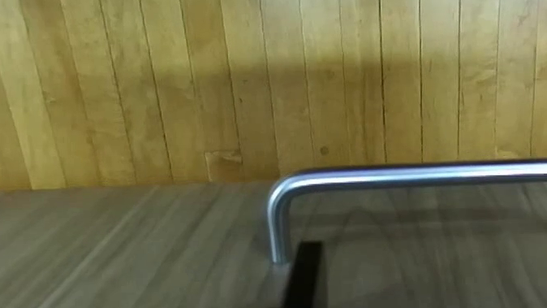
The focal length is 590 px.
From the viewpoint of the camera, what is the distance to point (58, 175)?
1027mm

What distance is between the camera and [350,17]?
2.890 ft

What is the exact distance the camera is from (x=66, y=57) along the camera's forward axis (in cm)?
96.5

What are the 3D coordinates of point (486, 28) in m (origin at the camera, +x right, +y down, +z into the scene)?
(0.315, -0.188, 0.854)

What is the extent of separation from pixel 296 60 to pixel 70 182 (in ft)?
1.385

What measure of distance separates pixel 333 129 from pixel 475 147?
228 mm

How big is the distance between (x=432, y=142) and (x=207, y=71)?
36.4 centimetres

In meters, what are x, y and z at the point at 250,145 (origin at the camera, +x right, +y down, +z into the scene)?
(-0.034, -0.013, 0.963)

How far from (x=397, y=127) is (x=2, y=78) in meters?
0.606

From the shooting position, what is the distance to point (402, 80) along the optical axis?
2.937 ft

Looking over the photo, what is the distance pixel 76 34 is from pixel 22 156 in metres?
0.223

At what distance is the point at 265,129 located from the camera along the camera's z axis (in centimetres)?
95.2

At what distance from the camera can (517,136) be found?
0.895 m

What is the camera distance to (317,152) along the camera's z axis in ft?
3.117

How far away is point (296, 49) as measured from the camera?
0.907 metres

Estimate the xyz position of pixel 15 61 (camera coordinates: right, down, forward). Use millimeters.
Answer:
(-378, -136, 979)

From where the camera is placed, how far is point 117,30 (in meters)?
0.940
